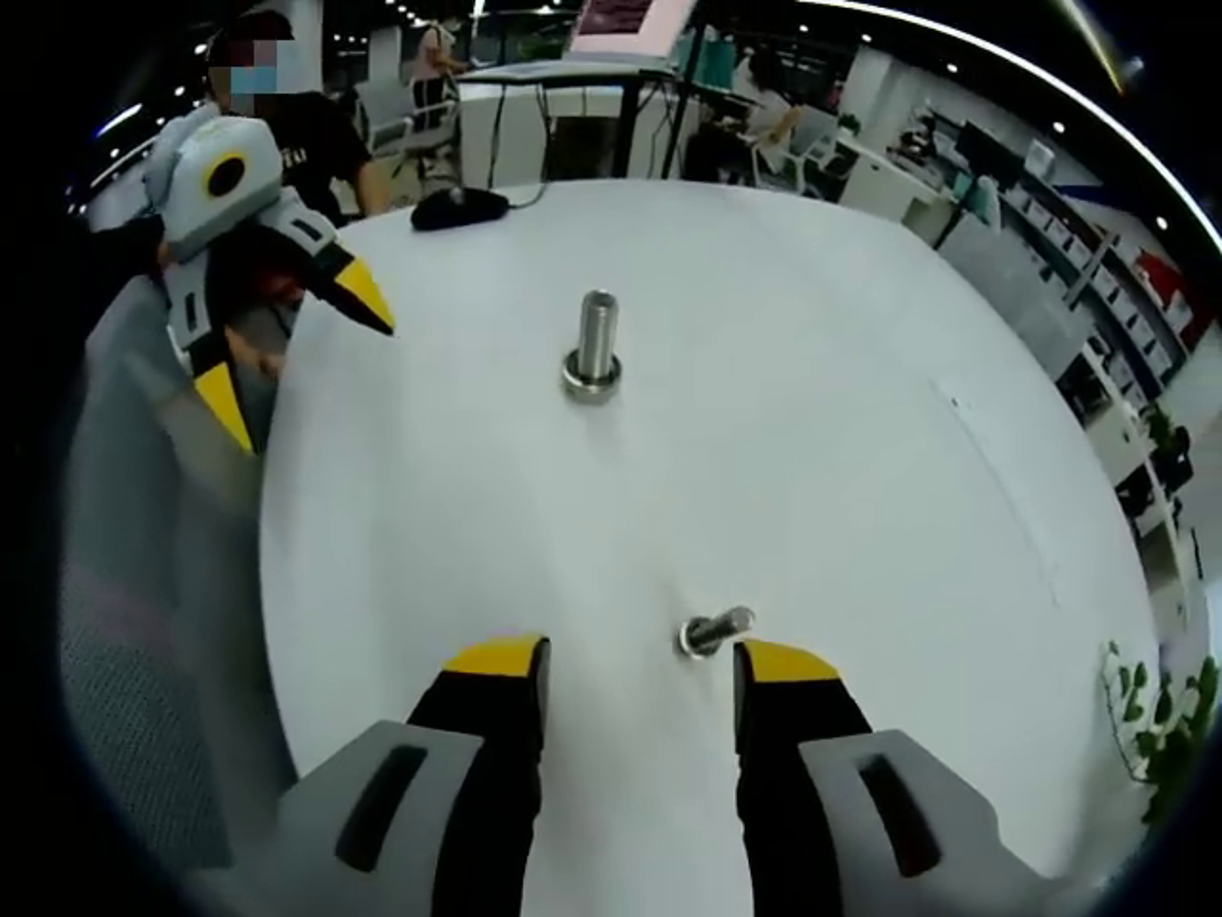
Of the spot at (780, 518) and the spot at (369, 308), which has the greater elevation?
The spot at (369, 308)
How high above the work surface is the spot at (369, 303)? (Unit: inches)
Around 3 inches
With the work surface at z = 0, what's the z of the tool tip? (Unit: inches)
Around 2 inches
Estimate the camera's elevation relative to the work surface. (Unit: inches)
Around 7 inches
